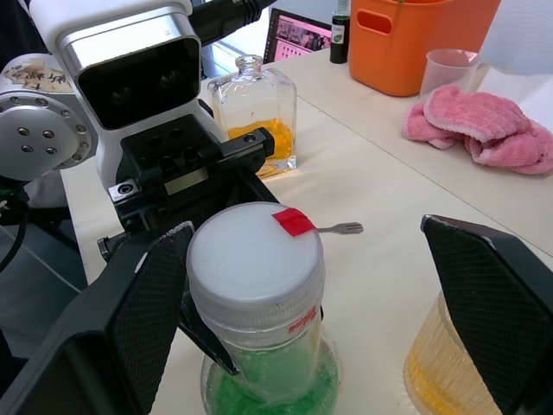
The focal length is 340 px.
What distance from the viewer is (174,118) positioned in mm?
136

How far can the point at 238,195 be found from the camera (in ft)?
0.495

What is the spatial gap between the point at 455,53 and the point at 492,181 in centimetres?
22.2

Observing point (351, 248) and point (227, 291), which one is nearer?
point (227, 291)

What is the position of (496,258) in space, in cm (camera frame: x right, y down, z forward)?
(4.5, 1.1, 6.9)

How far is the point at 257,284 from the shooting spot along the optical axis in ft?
0.242

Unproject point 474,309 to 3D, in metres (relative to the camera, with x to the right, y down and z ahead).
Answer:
(0.045, 0.024, 0.077)

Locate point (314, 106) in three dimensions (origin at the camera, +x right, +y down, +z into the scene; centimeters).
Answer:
(6.1, -15.8, 55.6)

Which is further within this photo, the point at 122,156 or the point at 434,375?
the point at 434,375

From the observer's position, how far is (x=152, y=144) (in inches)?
5.05

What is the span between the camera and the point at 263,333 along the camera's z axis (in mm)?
77

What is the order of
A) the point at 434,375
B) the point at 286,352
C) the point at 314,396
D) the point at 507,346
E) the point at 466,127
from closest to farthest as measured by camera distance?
the point at 507,346 → the point at 286,352 → the point at 314,396 → the point at 434,375 → the point at 466,127

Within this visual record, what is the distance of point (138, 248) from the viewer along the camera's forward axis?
0.079 meters

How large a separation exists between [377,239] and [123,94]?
287mm

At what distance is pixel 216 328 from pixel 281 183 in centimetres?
33.9

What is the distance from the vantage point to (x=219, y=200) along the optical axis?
15.2 centimetres

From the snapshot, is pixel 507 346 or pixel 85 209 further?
pixel 85 209

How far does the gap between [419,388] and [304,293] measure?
20.1 centimetres

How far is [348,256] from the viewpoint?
327 mm

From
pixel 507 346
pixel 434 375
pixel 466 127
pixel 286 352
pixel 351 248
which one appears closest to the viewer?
pixel 507 346

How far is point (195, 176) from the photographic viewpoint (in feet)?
0.441

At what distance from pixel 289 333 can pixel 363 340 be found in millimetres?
212

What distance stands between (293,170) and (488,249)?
36.5cm
